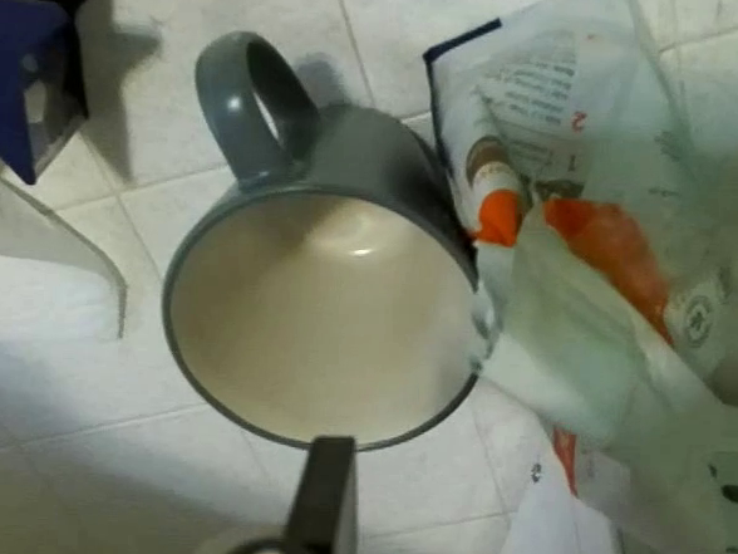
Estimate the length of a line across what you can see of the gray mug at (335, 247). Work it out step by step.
Physical size ≈ 12.0 cm
Opposite edges: (306, 446), (356, 105)
Size in pixels = √((356 - 306)² + (446 - 105)²) = 345 px
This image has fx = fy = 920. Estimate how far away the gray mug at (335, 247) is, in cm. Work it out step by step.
Depth = focal length × physical size / size in pixels = 920 × 12.0 / 345 = 32.0 cm
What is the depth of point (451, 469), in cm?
45.1
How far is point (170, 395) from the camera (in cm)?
42.5
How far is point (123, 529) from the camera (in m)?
0.483
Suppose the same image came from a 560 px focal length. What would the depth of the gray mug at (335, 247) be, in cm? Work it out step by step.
Depth = focal length × physical size / size in pixels = 560 × 12.0 / 345 = 19.5 cm
